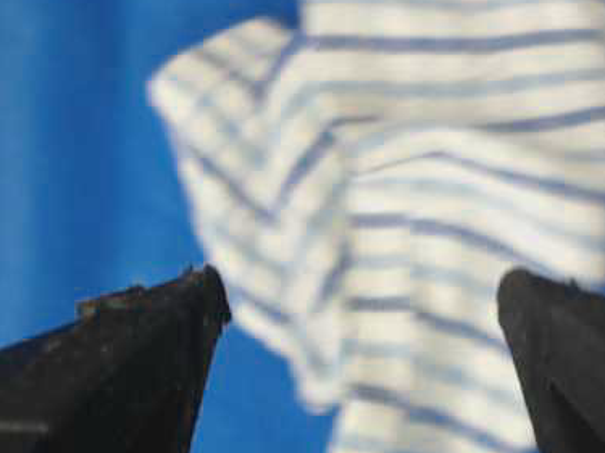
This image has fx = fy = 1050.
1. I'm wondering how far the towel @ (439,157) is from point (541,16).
Around 56 mm
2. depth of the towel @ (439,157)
Around 326 mm
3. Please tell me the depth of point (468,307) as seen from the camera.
Around 329 mm
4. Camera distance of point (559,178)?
Around 323 mm
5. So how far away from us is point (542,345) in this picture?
Around 130 mm
